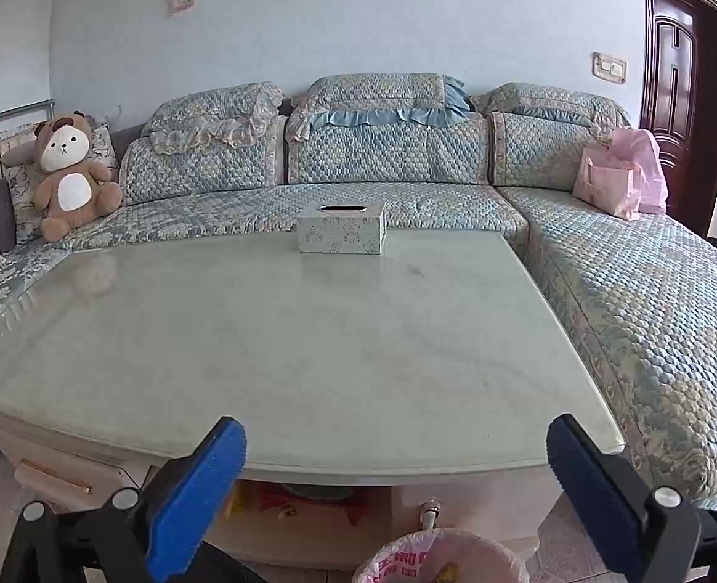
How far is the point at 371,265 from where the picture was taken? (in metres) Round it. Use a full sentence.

Measured from the camera, the point at 371,265 is 0.79 m away.

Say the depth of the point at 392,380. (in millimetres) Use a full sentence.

The range from the camera to the point at 392,380 is 487 mm.

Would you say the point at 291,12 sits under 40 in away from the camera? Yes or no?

no

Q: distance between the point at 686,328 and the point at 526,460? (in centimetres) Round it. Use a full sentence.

From the point at 686,328 to the point at 526,460 it is 60 cm.

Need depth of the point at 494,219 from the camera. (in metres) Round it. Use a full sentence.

The distance between the lens and the point at 494,219 is 1.20 m.

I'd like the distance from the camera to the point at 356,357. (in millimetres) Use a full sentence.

Looking through the camera, the point at 356,357 is about 534 mm away.

